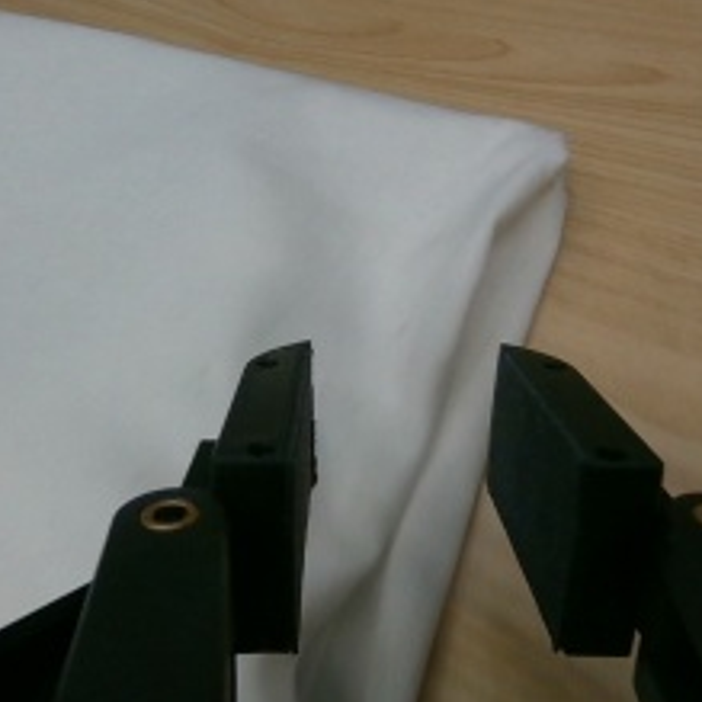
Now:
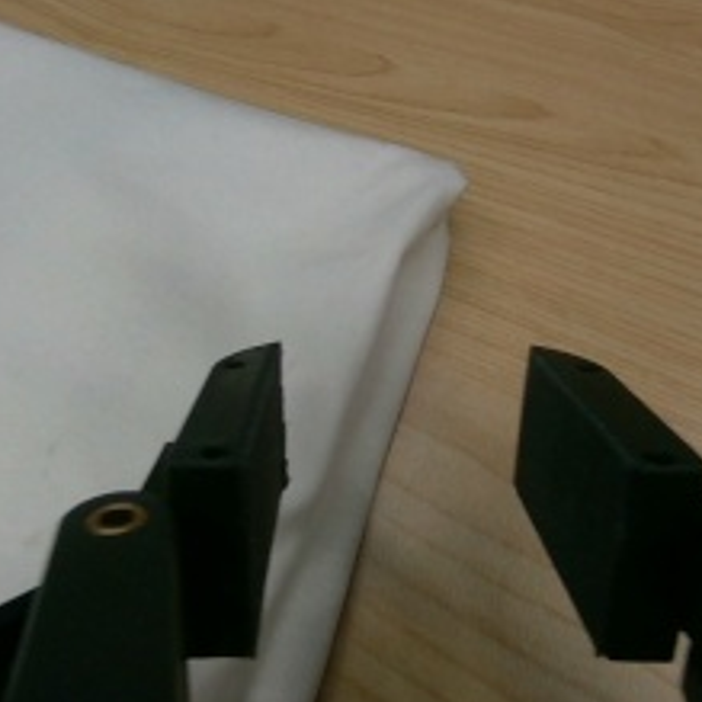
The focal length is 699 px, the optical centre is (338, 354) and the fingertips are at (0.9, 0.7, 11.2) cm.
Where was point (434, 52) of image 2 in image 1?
[550, 32]
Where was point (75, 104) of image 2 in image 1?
[226, 106]
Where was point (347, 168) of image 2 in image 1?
[464, 146]
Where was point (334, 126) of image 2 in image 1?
[456, 107]
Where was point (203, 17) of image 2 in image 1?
[333, 22]
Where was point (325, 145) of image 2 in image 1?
[447, 123]
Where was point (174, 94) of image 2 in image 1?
[311, 88]
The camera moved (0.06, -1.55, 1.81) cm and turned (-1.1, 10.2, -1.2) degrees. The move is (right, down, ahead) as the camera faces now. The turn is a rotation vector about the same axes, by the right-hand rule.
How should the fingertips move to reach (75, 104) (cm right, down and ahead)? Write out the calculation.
Match in image 1: (226, 106)
Lens distortion: small
Without the rotation = (226, 106) rotated by (1.1, -10.2, 1.2) degrees = (98, 75)
Shift in y = 75 - 104 = -29 px
Pixels from centre = 75 - 354 = -279 px
Depth = (focal length * move down - pixels from centre * move ahead) / shift = (699 * (-1.55) - (-279) * 1.81) / (-29) = (-1083.45 - (-504.99)) / (-29) = -578.46 / (-29) = 19.9 cm
Right of the camera = (x - centre x) * depth / focal length = (75 - 338) * 19.9 / 699 = -7.5 cm
Down from the camera = (y - centre y) * depth / focal length = (104 - 354) * 19.9 / 699 = -7.1 cm
From the fingertips = (right, down, depth) - fingertips = (-7.5, -7.1, 19.9) - (0.9, 0.7, 11.2) = (-8.4, -7.8, 8.7) cm
Would closing now pinch that exact spot? no
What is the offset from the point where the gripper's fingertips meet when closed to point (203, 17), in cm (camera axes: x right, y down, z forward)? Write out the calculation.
Match in image 1: (333, 22)
Lens distortion: small
Without the rotation = (333, 22) rotated by (1.1, -10.2, 1.2) degrees = (214, -2)
Shift in y = -2 - 17 = -19 px
Pixels from centre = -2 - 354 = -356 px
Depth = (focal length * move down - pixels from centre * move ahead) / shift = (699 * (-1.55) - (-356) * 1.81) / (-19) = (-1083.45 - (-644.36)) / (-19) = -439.09 / (-19) = 23.1 cm
Right of the camera = (x - centre x) * depth / focal length = (203 - 338) * 23.1 / 699 = -4.5 cm
Down from the camera = (y - centre y) * depth / focal length = (17 - 354) * 23.1 / 699 = -11.1 cm
From the fingertips = (right, down, depth) - fingertips = (-4.5, -11.1, 23.1) - (0.9, 0.7, 11.2) = (-5.4, -11.8, 11.9) cm
Would closing now pinch that exact spot? no
